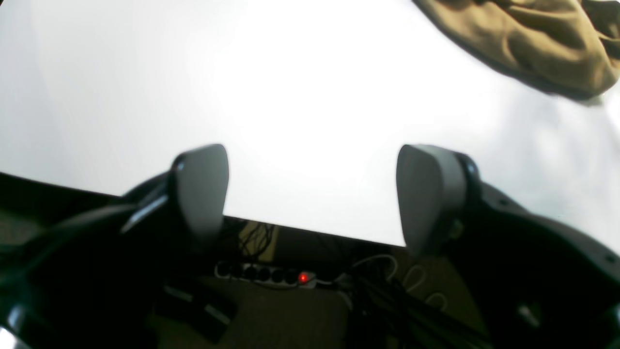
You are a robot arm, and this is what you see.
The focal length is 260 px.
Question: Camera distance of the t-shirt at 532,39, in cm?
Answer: I'd say 22.6 cm.

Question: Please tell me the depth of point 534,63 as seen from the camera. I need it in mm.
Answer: About 228 mm from the camera.

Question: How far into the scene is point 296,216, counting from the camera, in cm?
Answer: Roughly 18.5 cm.

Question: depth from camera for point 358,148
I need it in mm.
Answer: Depth: 198 mm.

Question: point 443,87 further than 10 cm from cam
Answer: Yes.

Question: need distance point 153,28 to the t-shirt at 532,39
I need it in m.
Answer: I'd say 0.320 m.

